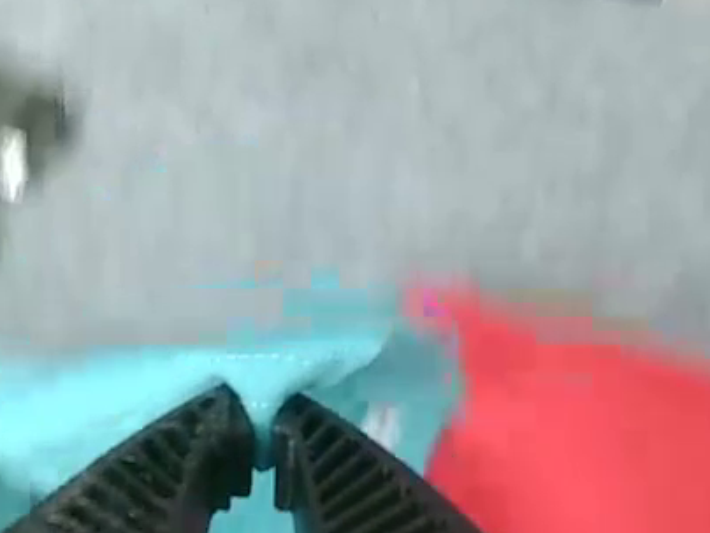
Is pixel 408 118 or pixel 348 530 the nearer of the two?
pixel 348 530

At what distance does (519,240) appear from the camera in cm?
32.5

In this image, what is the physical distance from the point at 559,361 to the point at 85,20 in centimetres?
24.4

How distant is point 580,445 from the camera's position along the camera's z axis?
0.956 feet

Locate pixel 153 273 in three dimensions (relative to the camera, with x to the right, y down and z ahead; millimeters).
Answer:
(-81, 3, 315)

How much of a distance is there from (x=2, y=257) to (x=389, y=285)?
0.156 m

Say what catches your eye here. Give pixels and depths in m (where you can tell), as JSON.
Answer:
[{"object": "teal shirt", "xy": [14, 414]}, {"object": "red shirt", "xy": [628, 463], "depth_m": 0.292}]

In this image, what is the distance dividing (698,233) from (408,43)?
14.2 cm

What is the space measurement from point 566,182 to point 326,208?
9.9 centimetres

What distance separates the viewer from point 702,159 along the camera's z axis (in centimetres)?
33.8

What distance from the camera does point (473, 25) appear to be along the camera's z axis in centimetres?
35.0

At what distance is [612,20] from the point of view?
354 millimetres

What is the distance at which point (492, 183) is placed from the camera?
0.331 metres

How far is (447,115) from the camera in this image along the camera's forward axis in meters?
0.339

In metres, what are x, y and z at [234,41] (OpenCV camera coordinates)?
(-0.052, -0.097, 0.344)

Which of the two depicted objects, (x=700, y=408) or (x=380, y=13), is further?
(x=380, y=13)

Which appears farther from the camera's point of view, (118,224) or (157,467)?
(118,224)

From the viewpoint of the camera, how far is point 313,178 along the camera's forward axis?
1.079 feet
